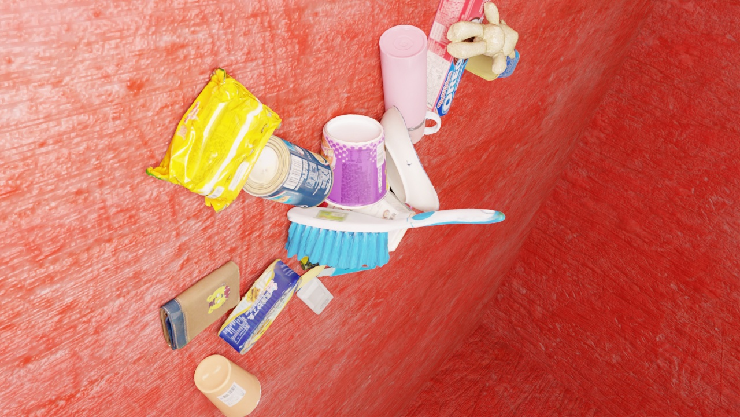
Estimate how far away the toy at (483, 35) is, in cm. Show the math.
Edges: (459, 21), (501, 73)
Real size across the line of sight ≈ 9.9 cm
Size in the image = sqrt((501 - 459)^2 + (73 - 21)^2) = 67 px
Focal length ≈ 530 px
Depth = focal length * real size / size in the image = 530 * 9.9 / 67 = 78.3 cm
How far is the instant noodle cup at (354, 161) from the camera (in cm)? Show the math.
Edges: (354, 114), (354, 208)
Real size across the line of sight ≈ 13.2 cm
Size in the image = 208 - 114 = 94 px
Depth = focal length * real size / size in the image = 530 * 13.2 / 94 = 74.4 cm
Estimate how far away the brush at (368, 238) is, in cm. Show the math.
Edges: (287, 216), (504, 219)
Real size across the line of sight ≈ 31.0 cm
Size in the image = sqrt((504 - 287)^2 + (219 - 216)^2) = 217 px
Depth = focal length * real size / size in the image = 530 * 31.0 / 217 = 75.7 cm
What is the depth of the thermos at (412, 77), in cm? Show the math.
Edges: (397, 25), (416, 142)
Real size across the line of sight ≈ 17.7 cm
Size in the image = sqrt((416 - 397)^2 + (142 - 25)^2) = 119 px
Depth = focal length * real size / size in the image = 530 * 17.7 / 119 = 78.8 cm
